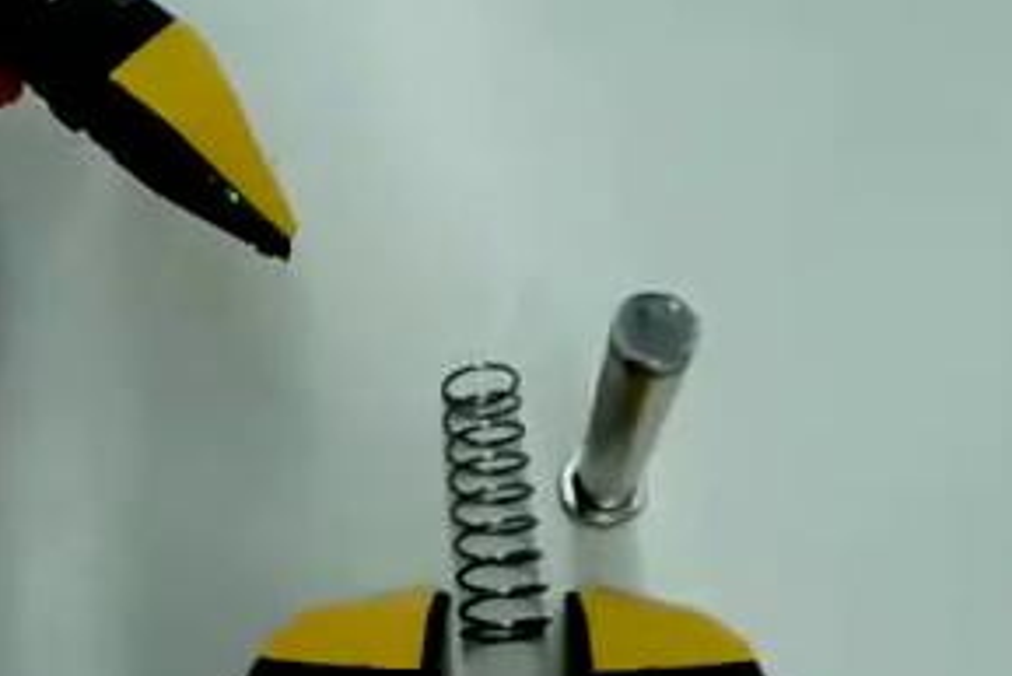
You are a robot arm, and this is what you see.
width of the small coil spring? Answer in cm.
about 1.7 centimeters
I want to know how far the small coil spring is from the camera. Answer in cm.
about 14.4 centimeters
